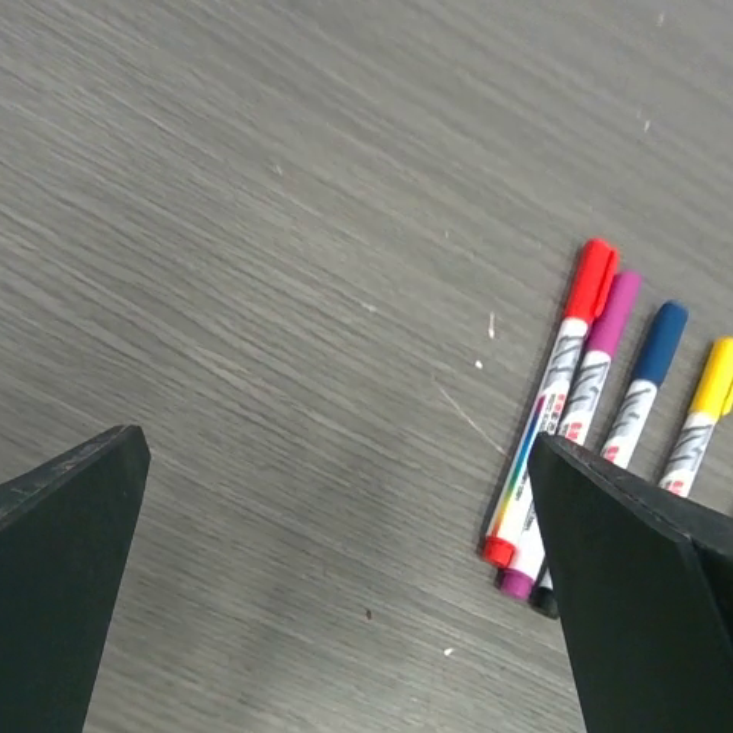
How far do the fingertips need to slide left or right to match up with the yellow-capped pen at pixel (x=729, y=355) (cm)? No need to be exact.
right: 16
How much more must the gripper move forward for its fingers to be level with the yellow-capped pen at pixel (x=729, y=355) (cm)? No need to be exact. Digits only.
10
